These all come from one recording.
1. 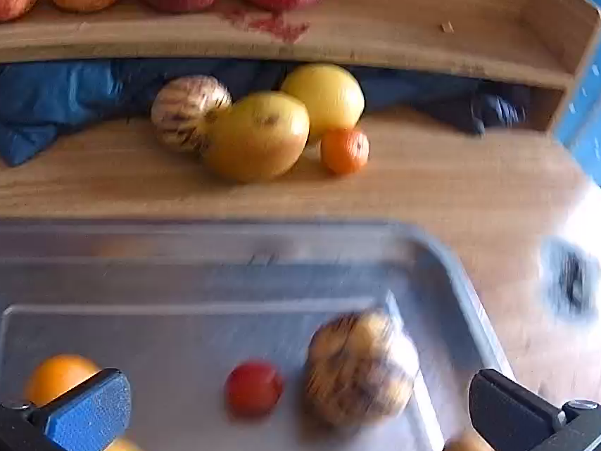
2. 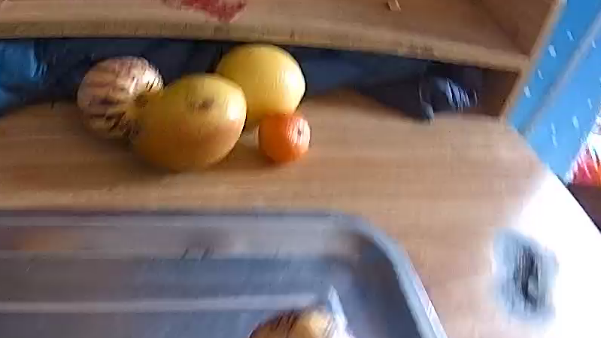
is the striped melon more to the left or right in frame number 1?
left
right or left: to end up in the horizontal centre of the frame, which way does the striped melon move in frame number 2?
right
